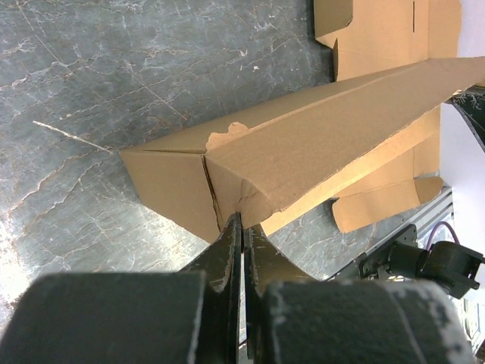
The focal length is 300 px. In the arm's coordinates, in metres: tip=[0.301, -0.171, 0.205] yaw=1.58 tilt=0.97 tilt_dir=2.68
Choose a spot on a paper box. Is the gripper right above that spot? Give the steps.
Paper box: pixel (297, 148)
Going straight down, the gripper lands at: (208, 212)
Offset right in the picture ≈ 0.027 m
Offset up in the picture ≈ 0.038 m
Picture right, in the arm's axes = (cos(yaw), sin(yaw)) = (cos(1.58), sin(1.58)) = (-0.009, 1.000)
Picture up, in the arm's axes = (-sin(yaw), cos(yaw)) = (-1.000, -0.009)
Move = offset right · picture right + offset up · picture up = 0.027 · (-0.009, 1.000) + 0.038 · (-1.000, -0.009) = (-0.038, 0.027) m
Target = tip + move = (0.301, -0.171) + (-0.038, 0.027) = (0.263, -0.144) m
Distance to move = √((-0.038)² + 0.027²) = 0.047 m
Lined up (within 0.02 m)? 0.047 ≥ 0.02, so no
